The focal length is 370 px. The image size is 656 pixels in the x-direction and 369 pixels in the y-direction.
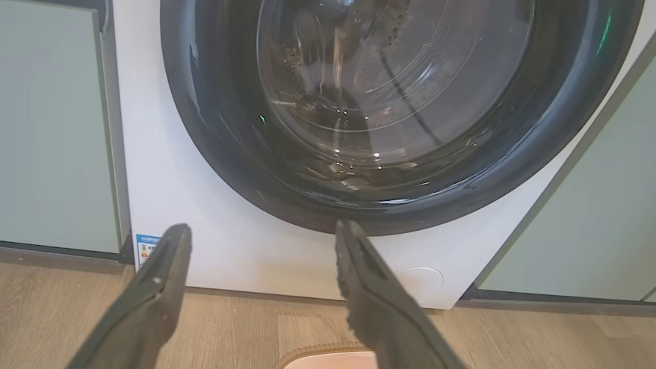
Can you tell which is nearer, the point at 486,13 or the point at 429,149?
the point at 486,13

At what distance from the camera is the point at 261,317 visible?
2.130ft

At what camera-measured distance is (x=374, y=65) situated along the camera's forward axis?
45.0 centimetres

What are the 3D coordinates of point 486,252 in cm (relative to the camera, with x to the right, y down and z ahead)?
(26.5, 11.5, 66.0)

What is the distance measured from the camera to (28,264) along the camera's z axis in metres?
0.600

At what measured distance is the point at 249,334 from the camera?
2.024 feet

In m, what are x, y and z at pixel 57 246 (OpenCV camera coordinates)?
(-0.455, 0.106, 0.557)

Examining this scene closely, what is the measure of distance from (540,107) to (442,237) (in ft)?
0.809

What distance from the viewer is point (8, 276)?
0.571m

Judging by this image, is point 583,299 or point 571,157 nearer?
point 571,157

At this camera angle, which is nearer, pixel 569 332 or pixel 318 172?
pixel 318 172

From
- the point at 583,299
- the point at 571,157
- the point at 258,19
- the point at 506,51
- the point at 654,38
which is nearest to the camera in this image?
the point at 258,19

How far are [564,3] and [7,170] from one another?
70.0 cm

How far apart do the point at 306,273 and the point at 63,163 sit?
412 millimetres

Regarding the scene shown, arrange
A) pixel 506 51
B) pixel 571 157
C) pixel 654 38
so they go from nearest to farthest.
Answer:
pixel 506 51, pixel 654 38, pixel 571 157

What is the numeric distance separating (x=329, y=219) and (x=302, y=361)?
187 millimetres

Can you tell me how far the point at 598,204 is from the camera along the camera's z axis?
64.7cm

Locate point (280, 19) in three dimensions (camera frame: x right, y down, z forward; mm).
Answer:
(-52, -181, 397)

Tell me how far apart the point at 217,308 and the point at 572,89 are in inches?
23.86

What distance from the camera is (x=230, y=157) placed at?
1.440ft

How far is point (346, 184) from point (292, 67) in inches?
6.52

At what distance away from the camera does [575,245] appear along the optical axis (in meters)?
0.705

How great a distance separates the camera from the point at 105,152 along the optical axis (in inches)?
17.80
